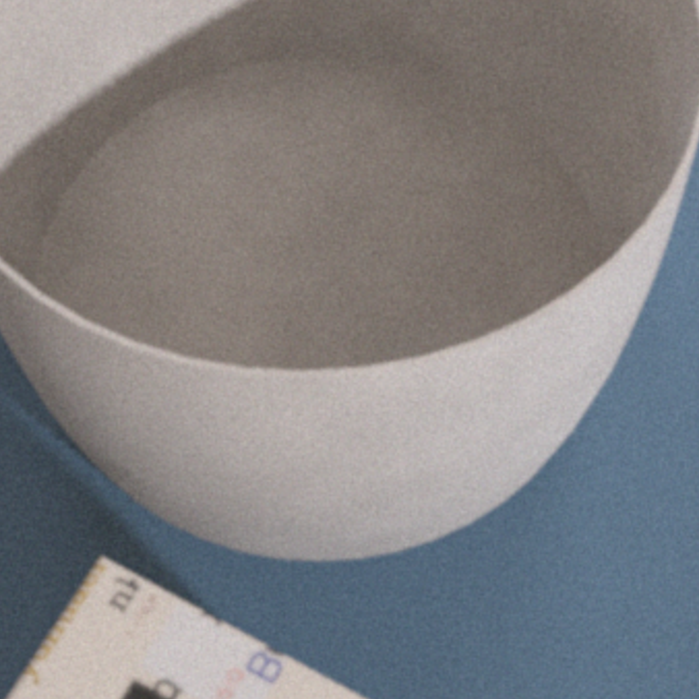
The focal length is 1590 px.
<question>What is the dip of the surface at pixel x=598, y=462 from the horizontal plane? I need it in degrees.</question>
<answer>0 deg</answer>
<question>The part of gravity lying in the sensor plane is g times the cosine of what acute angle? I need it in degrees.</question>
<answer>60 deg</answer>
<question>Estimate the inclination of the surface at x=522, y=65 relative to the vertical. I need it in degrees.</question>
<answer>7 deg</answer>
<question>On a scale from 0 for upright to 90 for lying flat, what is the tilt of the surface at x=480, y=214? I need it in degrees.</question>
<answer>90 deg</answer>
